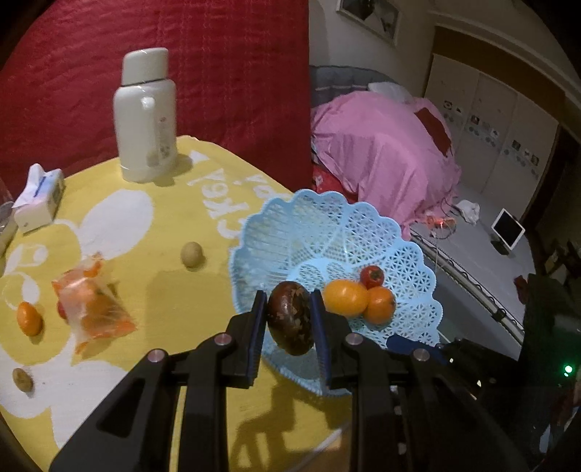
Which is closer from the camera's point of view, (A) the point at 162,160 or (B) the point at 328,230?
(B) the point at 328,230

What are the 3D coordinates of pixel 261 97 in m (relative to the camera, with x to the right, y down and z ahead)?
(-0.124, -0.668, 0.891)

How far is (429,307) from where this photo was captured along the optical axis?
190 mm

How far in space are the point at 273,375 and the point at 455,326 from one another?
36.44 inches

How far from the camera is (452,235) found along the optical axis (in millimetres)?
977

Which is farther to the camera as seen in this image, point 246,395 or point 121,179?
point 121,179

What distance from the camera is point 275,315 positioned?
0.370 feet

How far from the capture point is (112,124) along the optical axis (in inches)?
21.56

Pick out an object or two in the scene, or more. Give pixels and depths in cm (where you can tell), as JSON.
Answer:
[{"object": "light blue lattice basket", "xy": [326, 225], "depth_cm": 27.0}, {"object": "yellow-orange fruit", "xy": [345, 297], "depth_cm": 19.6}, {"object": "white thermos", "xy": [144, 116], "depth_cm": 25.8}, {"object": "tissue box", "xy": [38, 200]}, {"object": "dark brown mottled fruit", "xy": [290, 322], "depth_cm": 11.0}, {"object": "small orange fruit", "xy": [29, 318]}]

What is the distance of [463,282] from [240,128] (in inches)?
48.81

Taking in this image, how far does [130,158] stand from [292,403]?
16.89 inches

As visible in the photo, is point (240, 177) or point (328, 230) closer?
point (328, 230)

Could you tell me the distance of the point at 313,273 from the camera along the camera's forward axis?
9.77 inches

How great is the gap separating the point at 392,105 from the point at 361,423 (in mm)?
1591

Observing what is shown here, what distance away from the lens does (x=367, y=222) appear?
0.875 ft

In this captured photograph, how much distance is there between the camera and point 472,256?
0.868m

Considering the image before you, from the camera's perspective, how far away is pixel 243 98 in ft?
2.761

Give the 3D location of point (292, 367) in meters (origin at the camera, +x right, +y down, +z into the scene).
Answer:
(0.003, 0.084, 0.130)
